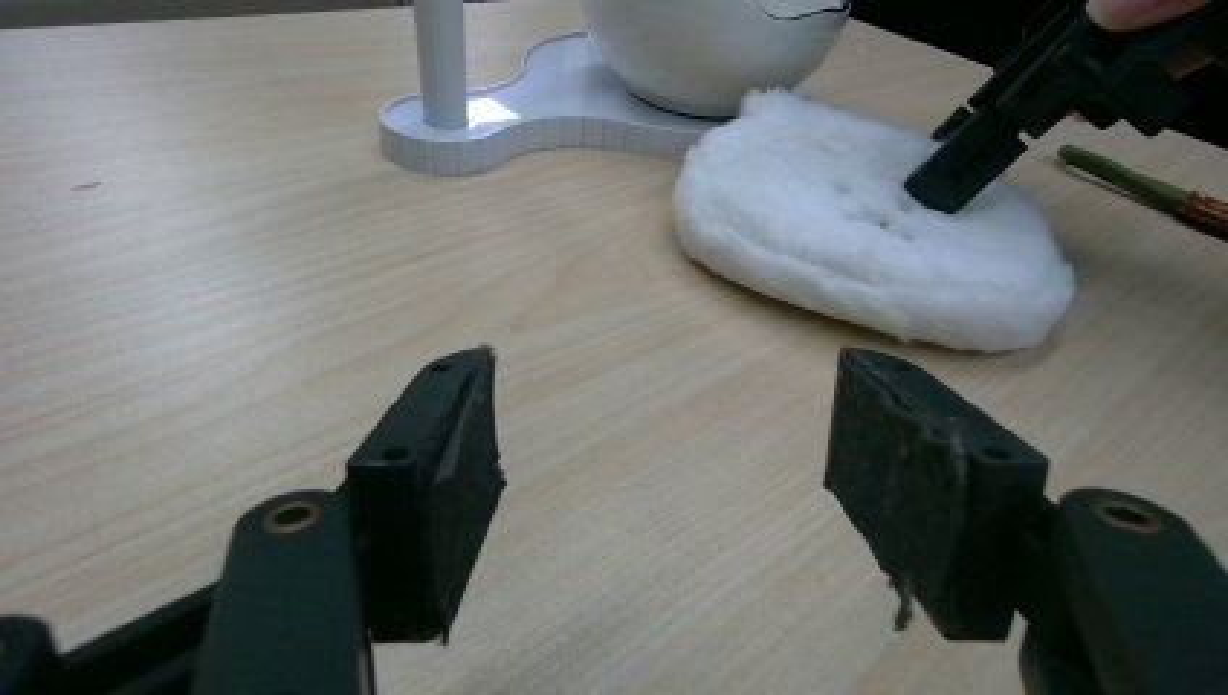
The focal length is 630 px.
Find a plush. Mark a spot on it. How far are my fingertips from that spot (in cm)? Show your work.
Where the fingertips would meet: pixel (670, 383), depth ≈ 11.2 cm
Plush: pixel (803, 224), depth ≈ 22.1 cm
Ahead = object depth − fingertip depth = 22.1 − 11.2 = 10.9 cm
Right of the fingertips ≈ 5.7 cm
Down from the fingertips ≈ -5.0 cm
Straight-line distance = √(ahead² + right² + down²) = √(10.9² + 5.7² + (-5.0)²) = 13.3 cm
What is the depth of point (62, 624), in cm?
11.5
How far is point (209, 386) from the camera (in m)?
0.164
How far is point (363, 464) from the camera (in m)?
0.067
